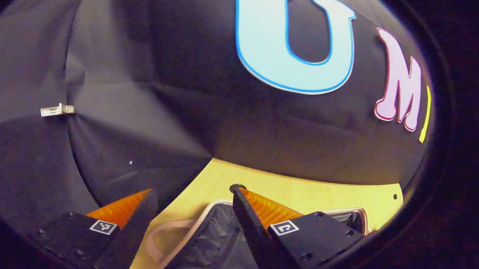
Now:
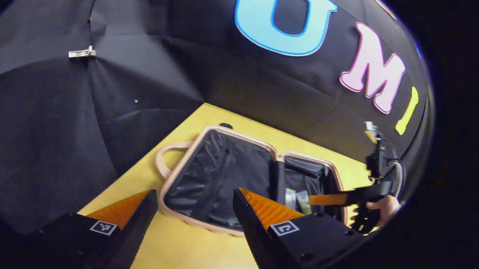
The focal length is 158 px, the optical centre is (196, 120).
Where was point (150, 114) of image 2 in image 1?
[149, 175]
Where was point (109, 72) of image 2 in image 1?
[93, 130]
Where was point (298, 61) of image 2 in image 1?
[327, 100]
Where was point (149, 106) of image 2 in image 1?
[147, 167]
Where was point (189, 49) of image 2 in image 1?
[185, 97]
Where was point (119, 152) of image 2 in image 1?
hidden
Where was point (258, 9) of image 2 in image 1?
[266, 30]
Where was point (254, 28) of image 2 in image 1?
[265, 61]
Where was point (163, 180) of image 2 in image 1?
[156, 264]
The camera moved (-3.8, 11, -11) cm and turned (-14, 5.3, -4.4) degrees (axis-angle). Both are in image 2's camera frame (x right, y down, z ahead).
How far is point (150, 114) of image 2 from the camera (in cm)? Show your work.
Same point in image 1: (149, 175)
Lens distortion: too large to triangulate
Estimated depth ~ 65.9 cm
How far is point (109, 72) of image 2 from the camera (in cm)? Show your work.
Same point in image 1: (93, 130)
Lens distortion: too large to triangulate
Estimated depth ~ 48.2 cm
